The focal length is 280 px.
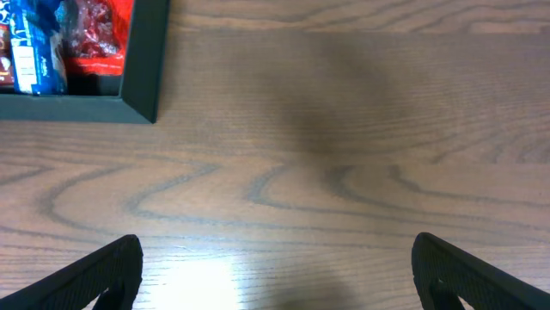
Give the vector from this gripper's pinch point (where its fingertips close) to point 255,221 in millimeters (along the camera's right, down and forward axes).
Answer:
(-19, 42, 223)

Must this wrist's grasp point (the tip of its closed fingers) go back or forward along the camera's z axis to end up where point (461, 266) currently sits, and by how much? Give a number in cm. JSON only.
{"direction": "back", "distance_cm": 2.6}

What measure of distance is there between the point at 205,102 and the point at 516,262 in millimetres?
408

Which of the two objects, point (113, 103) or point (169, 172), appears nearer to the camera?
point (113, 103)

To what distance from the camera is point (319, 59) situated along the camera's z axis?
36.0cm

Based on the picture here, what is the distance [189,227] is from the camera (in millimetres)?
314

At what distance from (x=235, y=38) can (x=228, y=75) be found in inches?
2.09

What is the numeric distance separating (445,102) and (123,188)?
40.9cm

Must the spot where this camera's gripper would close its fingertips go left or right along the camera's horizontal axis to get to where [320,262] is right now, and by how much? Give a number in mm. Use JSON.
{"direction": "right", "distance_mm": 54}

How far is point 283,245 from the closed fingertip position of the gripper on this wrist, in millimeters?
229

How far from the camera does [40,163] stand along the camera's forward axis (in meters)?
0.32

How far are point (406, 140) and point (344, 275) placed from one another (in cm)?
17.6

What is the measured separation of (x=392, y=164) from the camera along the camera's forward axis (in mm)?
335

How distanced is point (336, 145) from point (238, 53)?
0.559 ft

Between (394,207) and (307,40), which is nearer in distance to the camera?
(394,207)

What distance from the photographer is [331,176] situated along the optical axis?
330 millimetres

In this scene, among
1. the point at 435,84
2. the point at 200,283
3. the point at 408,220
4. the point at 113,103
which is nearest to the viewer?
the point at 113,103

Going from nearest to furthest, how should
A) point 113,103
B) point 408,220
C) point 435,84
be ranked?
point 113,103, point 408,220, point 435,84

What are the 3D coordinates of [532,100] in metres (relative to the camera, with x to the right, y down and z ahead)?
(0.337, -0.069, 0.358)

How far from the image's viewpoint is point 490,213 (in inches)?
12.90

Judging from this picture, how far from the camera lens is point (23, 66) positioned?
0.27 metres

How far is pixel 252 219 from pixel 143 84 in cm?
18.8

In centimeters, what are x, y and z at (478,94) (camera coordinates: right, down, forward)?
(26.7, -7.7, 35.8)

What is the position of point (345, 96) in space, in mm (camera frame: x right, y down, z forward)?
(93, -71, 351)

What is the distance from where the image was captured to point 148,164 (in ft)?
1.07

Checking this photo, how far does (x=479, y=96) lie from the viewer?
1.172 feet
